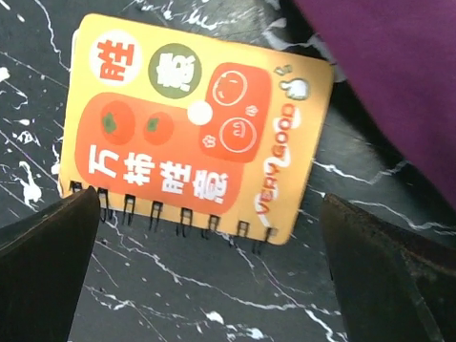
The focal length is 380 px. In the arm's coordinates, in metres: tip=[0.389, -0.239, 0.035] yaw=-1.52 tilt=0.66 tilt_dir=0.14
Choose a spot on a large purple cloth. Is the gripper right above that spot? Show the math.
Large purple cloth: at (414, 7)
Spot straight below the gripper: (208, 195)
Offset right in the picture ≈ 0.056 m
Offset up in the picture ≈ 0.067 m
Picture right, in the arm's axes = (cos(yaw), sin(yaw)) = (cos(-1.52), sin(-1.52)) = (0.051, -0.999)
Picture up, in the arm's axes = (-sin(yaw), cos(yaw)) = (0.999, 0.051)
Move = offset right × picture right + offset up × picture up = 0.056 × (0.051, -0.999) + 0.067 × (0.999, 0.051) = (0.070, -0.053) m
New position = tip + move = (0.389, -0.239) + (0.070, -0.053) = (0.459, -0.292) m
Length of the move = √(0.070² + (-0.053)²) = 0.088 m
Lined up (within 0.02 m)? 0.088 ≥ 0.02, so no
